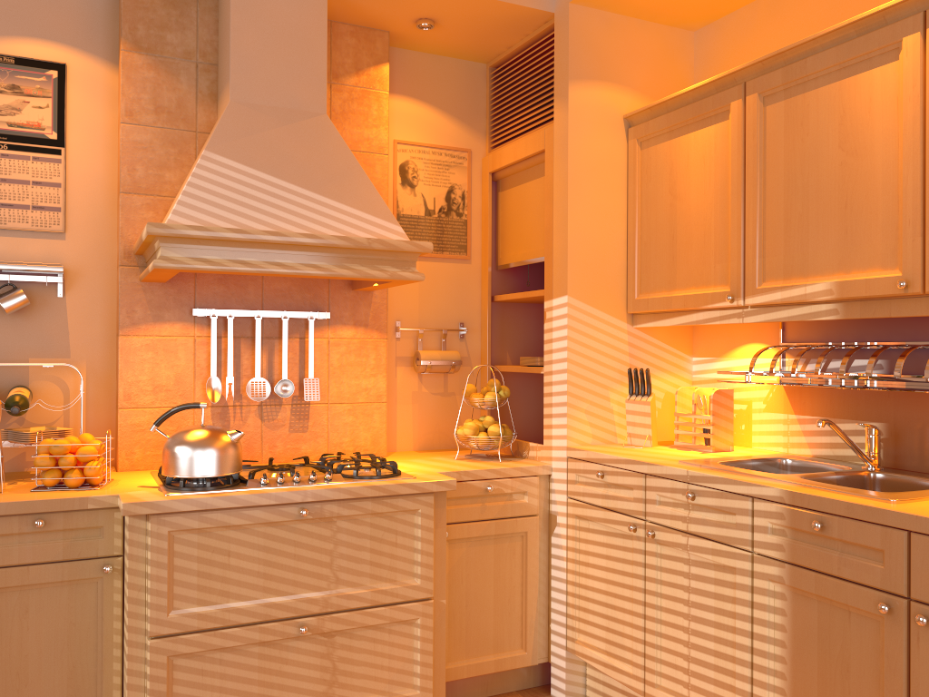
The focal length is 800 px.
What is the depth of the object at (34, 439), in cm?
268.7
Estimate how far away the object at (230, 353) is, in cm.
293.7
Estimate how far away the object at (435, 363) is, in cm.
342.8
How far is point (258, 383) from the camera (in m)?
2.97
